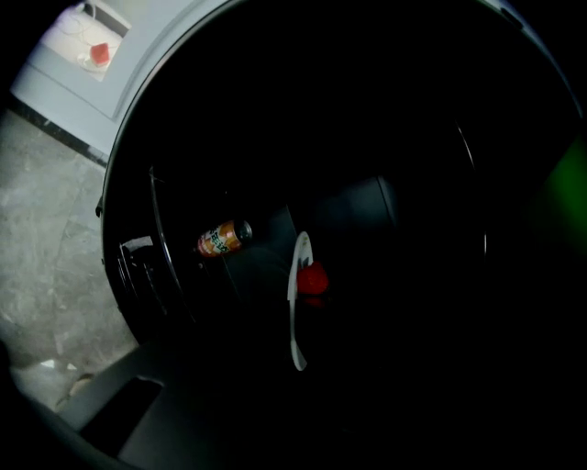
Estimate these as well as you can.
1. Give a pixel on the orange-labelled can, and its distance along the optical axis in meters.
223,239, 0.254 meters
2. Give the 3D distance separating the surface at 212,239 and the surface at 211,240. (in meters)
0.003
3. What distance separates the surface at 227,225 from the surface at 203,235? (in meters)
0.073
